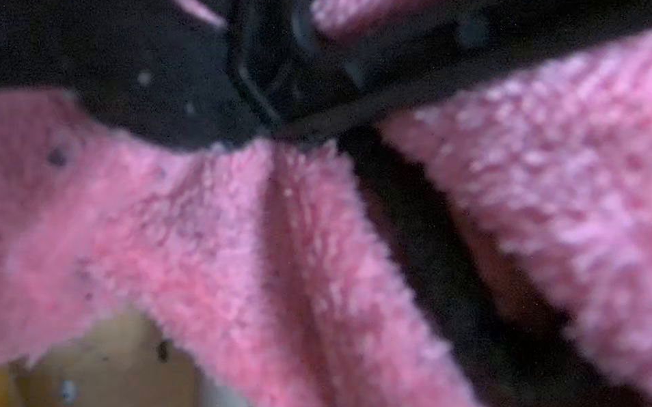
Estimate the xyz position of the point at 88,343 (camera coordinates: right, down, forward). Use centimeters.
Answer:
(-5.5, 3.1, 9.9)

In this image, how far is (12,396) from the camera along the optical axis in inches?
3.35

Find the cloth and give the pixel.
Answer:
(268,239)

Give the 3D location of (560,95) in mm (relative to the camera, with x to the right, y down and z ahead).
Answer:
(23, -10, 52)

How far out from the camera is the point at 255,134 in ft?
0.225

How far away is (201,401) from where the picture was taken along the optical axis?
8.4cm

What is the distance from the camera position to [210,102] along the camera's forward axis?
0.065 meters

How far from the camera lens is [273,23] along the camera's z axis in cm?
6.2

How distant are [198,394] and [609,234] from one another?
6.8 centimetres

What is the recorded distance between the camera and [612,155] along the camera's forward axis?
2.03 inches

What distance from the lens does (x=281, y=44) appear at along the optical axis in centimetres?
6.2

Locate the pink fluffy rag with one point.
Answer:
[530, 200]

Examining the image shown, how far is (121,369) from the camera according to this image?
0.101 meters
